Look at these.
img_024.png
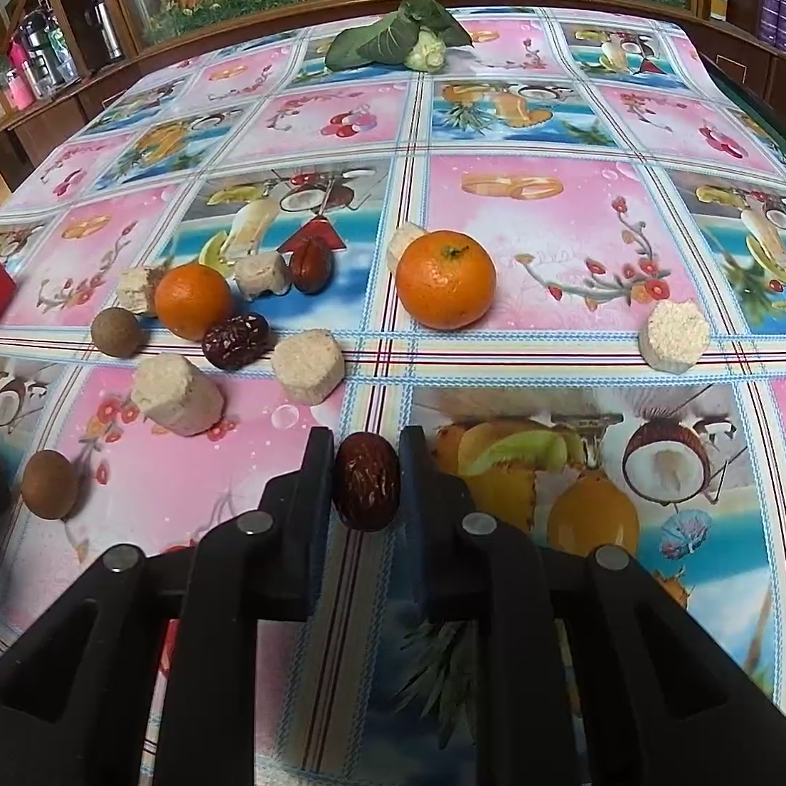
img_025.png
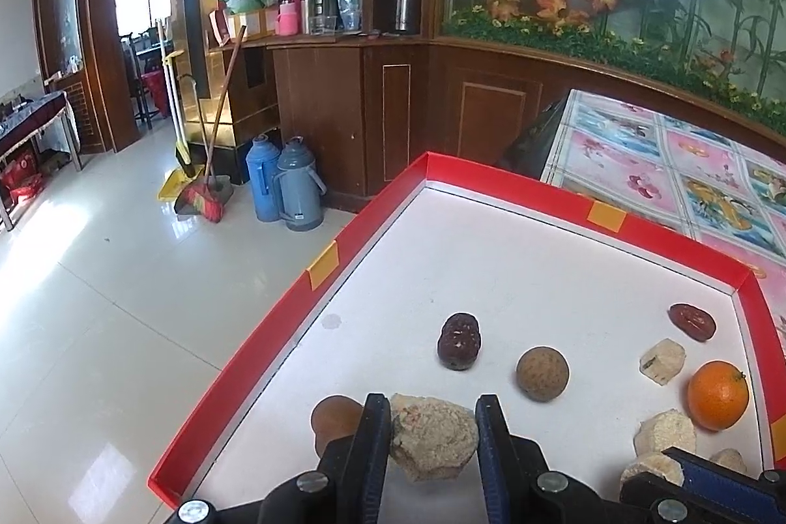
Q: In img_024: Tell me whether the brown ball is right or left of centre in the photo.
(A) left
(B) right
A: (A) left
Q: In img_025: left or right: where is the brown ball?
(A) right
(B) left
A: (A) right
